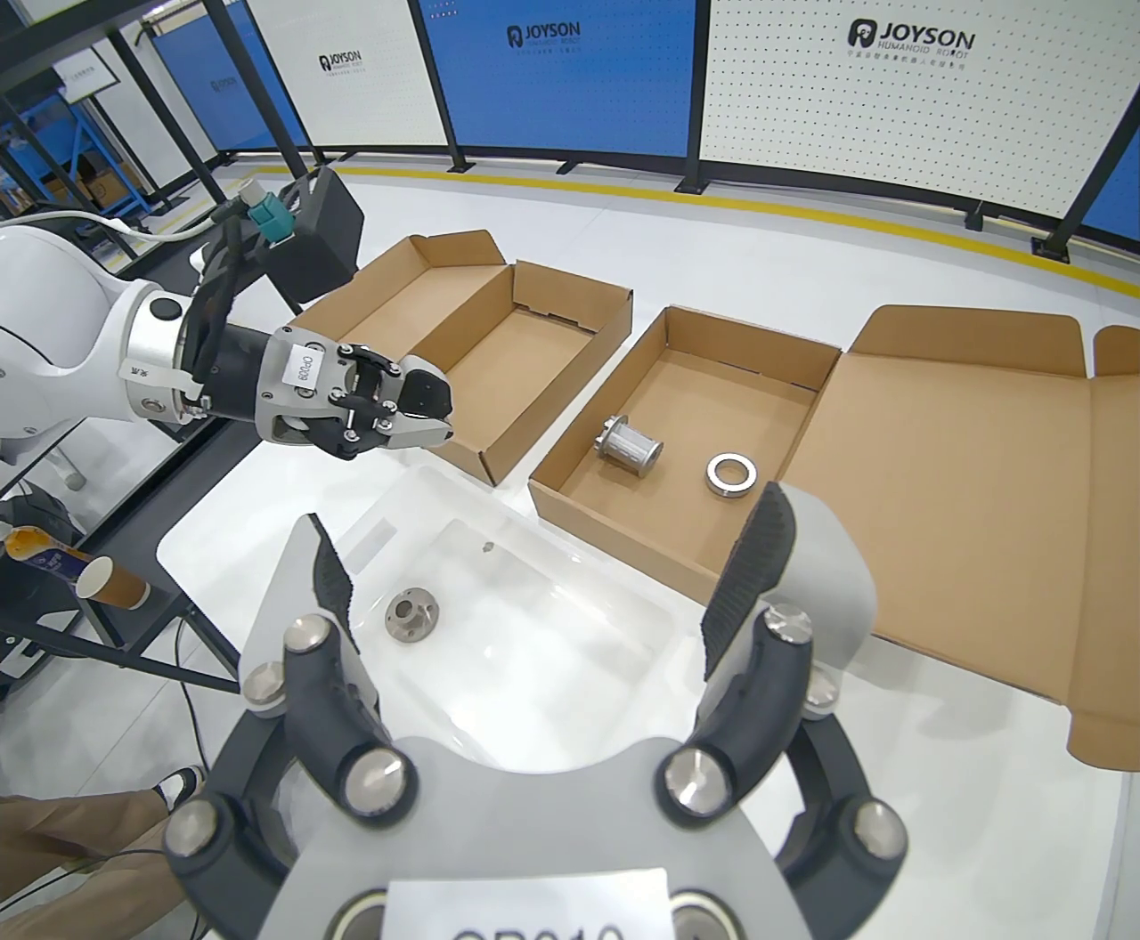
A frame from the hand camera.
Q: What's the round flanged disc's width?
A: approx. 5.2 cm
Q: distance camera the ribbed metal cylinder
A: approx. 44.7 cm
